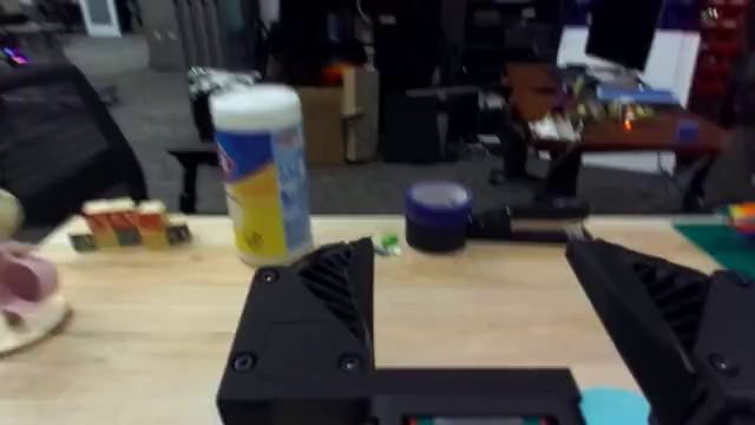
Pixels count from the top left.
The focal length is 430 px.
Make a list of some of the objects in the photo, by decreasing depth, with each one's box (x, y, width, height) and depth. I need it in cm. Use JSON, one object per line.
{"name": "cardboard box", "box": [296, 87, 48, 78], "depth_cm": 309.4}
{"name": "wooden desk", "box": [506, 64, 221, 92], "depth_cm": 228.0}
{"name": "black computer monitor", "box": [586, 0, 78, 71], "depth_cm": 208.5}
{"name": "black office chair", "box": [0, 65, 147, 175], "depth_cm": 118.1}
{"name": "small green object", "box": [381, 234, 18, 14], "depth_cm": 64.7}
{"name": "green mat", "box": [674, 223, 81, 56], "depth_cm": 64.0}
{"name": "black handheld tool", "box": [467, 201, 122, 42], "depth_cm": 63.5}
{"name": "wooden toy block", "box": [166, 223, 25, 23], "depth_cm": 63.5}
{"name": "wooden toy block", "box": [140, 230, 30, 19], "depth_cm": 62.8}
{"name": "wooden toy block", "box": [114, 227, 28, 20], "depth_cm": 62.5}
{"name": "wooden toy block", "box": [93, 230, 27, 19], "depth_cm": 62.3}
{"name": "wooden toy block", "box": [68, 234, 30, 19], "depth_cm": 62.0}
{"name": "wooden toy block", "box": [138, 201, 30, 32], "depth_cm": 61.0}
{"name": "disinfecting wipes canister", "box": [210, 84, 103, 182], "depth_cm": 50.3}
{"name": "wooden desk", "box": [0, 217, 716, 208], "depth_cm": 46.9}
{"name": "pink toy", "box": [0, 243, 58, 71], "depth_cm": 44.6}

